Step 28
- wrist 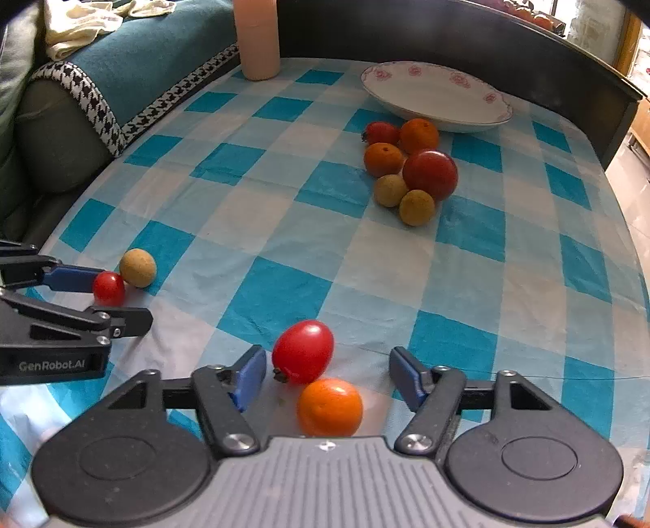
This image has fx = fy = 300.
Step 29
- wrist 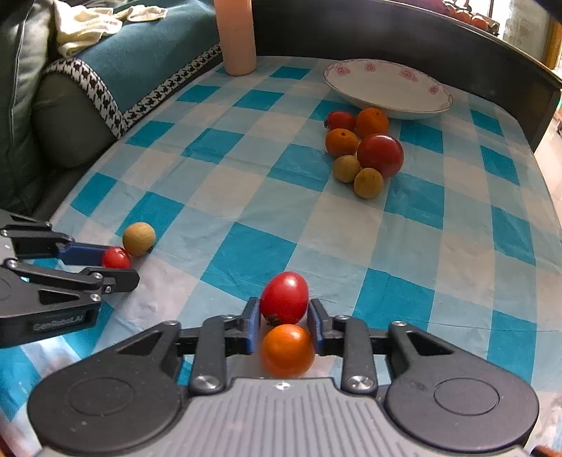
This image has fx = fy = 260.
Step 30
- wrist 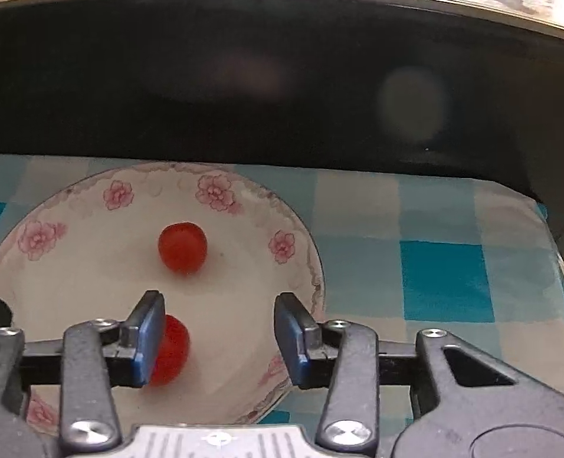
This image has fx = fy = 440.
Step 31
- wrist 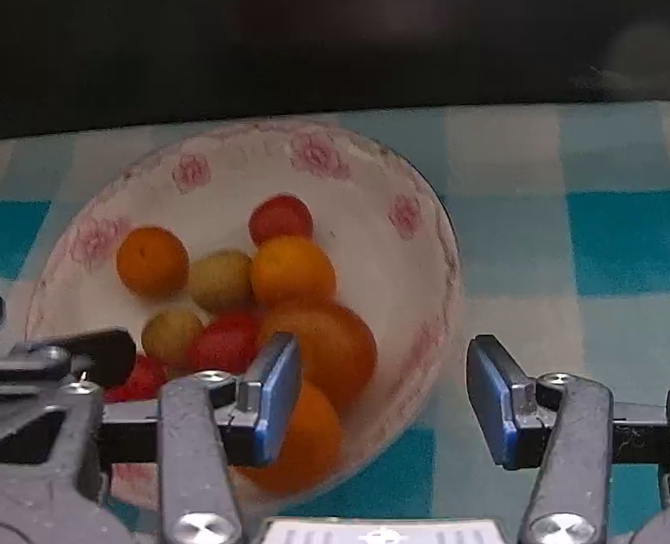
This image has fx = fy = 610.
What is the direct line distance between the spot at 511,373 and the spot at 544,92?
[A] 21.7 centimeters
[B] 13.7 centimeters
[A]

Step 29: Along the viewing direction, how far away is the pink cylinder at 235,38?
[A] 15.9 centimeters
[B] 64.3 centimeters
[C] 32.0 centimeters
[C]

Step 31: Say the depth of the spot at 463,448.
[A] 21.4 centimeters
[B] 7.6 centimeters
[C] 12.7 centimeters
[A]

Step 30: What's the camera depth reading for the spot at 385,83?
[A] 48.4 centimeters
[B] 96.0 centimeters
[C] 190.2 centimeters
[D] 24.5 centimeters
[D]

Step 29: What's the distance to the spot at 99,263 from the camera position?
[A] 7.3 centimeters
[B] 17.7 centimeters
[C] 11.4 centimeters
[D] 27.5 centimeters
[B]

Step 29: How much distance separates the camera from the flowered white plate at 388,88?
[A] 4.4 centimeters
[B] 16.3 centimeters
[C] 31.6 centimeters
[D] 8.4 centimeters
[C]

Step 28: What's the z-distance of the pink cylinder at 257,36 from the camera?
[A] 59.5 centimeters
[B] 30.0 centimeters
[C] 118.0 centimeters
[B]

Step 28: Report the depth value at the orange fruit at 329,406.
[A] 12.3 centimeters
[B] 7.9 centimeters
[A]

